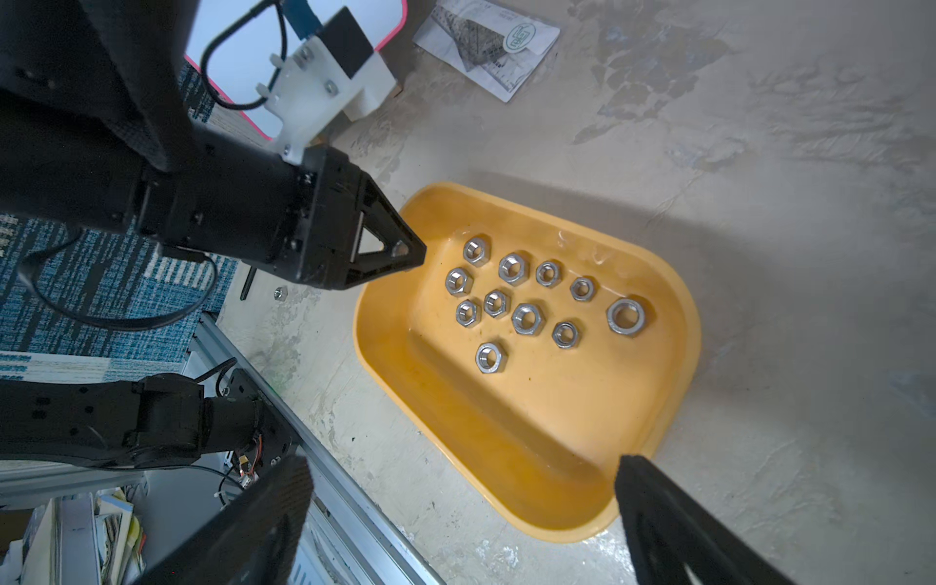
1. Tell me the distance from the camera to the yellow tray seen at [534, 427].
25.6 centimeters
2. Looking at this frame, should the TCP go left to align with the yellow tray? (yes/no)
no
